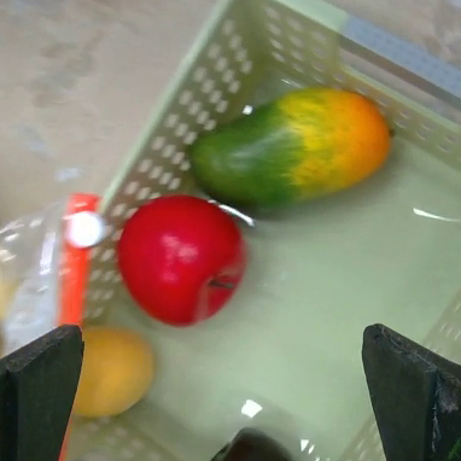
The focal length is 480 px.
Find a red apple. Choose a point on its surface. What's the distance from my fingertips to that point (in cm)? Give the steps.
Where the fingertips would meet: pixel (221, 335), depth: about 15.0 cm
Red apple: pixel (181, 247), depth: about 26.2 cm
Ahead = object depth - fingertip depth = 26.2 - 15.0 = 11.2 cm
Right of the fingertips: about -2.3 cm
Down from the fingertips: about -3.6 cm
Total distance = sqrt(ahead^2 + right^2 + down^2) = sqrt(11.2^2 + (-2.3)^2 + (-3.6)^2) = 12.0 cm
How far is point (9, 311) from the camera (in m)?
0.25
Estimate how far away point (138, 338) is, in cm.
32.0
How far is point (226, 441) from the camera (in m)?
0.33
